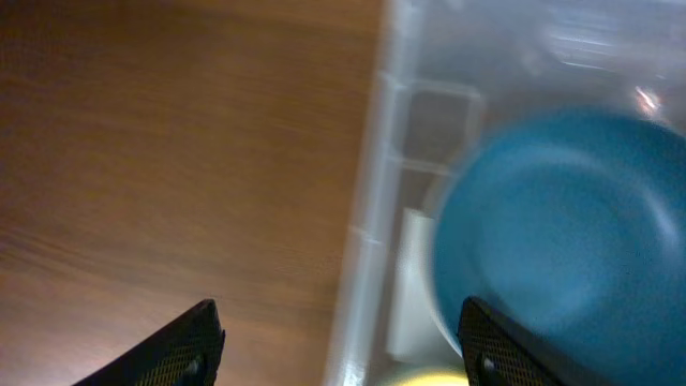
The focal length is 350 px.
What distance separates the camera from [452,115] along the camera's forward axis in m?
0.309

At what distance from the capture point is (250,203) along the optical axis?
1.031 feet

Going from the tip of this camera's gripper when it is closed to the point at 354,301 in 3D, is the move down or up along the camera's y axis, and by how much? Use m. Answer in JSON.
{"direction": "down", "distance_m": 0.061}

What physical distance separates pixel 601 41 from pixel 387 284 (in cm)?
29.2

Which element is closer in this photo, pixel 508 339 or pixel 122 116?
pixel 508 339

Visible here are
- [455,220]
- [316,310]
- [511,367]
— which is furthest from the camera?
[316,310]

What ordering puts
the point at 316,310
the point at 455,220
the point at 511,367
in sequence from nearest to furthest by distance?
the point at 511,367 → the point at 455,220 → the point at 316,310

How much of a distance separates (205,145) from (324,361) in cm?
22.1

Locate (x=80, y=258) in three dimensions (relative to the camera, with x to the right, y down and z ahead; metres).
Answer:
(-0.242, 0.060, 0.317)

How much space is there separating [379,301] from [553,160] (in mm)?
181

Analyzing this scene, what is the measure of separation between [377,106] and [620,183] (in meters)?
0.197

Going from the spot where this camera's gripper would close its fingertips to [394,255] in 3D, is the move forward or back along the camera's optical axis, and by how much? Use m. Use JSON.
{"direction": "forward", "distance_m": 0.209}

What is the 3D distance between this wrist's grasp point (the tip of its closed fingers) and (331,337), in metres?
0.227

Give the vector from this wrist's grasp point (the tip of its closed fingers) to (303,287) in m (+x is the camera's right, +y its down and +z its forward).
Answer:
(-0.034, 0.049, 0.212)

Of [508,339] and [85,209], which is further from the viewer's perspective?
[85,209]

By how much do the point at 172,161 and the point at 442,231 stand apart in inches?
9.72

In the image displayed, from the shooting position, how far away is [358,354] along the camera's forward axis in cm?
30.1

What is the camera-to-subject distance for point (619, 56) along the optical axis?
1.015ft

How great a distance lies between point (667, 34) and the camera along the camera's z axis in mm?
308

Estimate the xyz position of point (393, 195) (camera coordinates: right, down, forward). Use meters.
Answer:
(0.044, 0.002, 0.307)

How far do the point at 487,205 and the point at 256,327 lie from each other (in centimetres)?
22.2

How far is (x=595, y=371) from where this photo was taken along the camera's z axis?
231mm

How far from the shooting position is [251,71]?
0.323 metres

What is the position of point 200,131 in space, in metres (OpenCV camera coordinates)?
(-0.132, -0.058, 0.321)

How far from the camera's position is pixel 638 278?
25.0cm

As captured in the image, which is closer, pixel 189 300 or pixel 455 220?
pixel 455 220

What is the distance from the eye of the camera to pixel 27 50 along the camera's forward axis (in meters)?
0.334
